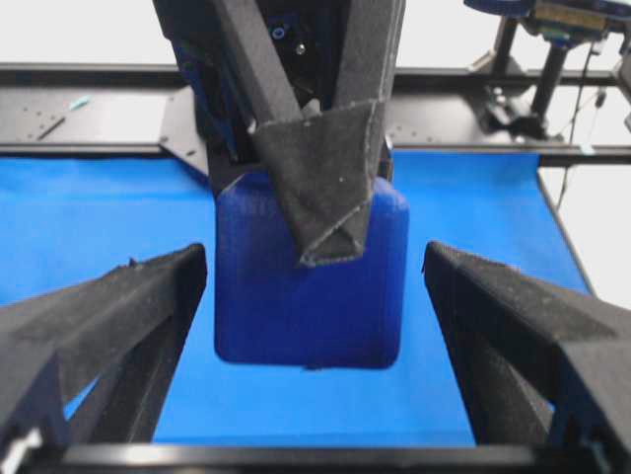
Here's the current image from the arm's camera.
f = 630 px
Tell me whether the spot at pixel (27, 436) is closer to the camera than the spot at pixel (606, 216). Yes.
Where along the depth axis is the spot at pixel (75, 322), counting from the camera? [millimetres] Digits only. 103
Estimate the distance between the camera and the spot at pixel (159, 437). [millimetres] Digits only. 471
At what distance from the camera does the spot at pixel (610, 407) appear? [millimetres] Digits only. 83
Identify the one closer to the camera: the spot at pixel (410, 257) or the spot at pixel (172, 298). spot at pixel (172, 298)
